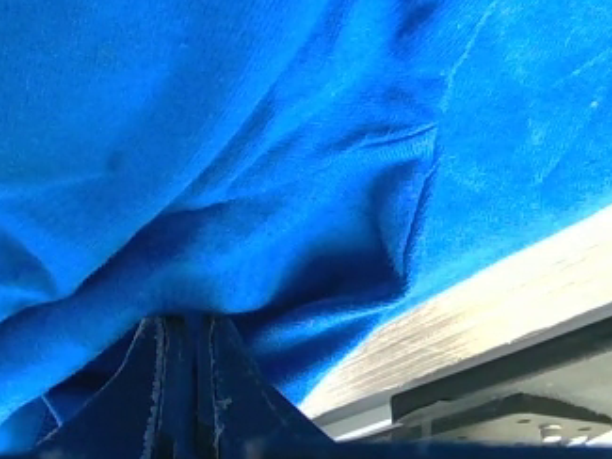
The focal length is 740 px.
If you stretched a string from the spot at (176,458) straight to the spot at (588,40), how long would it be (inches)?
about 3.7 inches
Let me know the depth of the spot at (53,258). [inches]
about 5.3 inches
Note to self: check how much farther the spot at (588,40) is from the camera than the spot at (176,458). [inches]
about 1.9 inches
The spot at (177,102) closer than the spot at (76,300)? True or false?
true
The spot at (584,258) or the spot at (113,300): which one is farther away from the camera?
the spot at (584,258)
